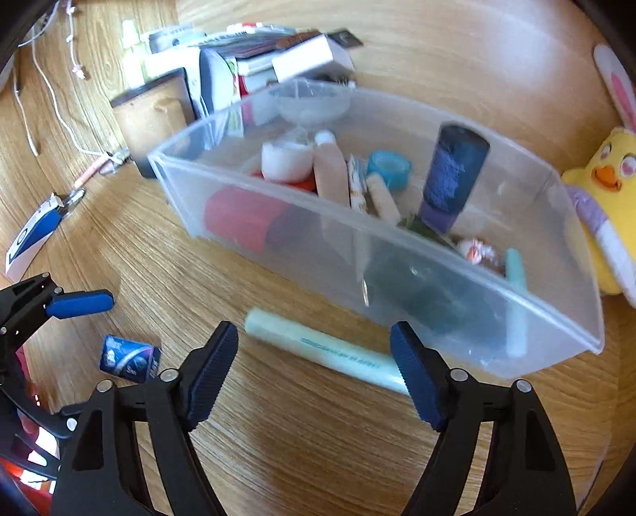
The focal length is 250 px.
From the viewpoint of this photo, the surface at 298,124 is 0.229 metres away.
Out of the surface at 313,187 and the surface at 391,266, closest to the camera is the surface at 391,266.
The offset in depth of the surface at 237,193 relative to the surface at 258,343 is -0.030 metres.
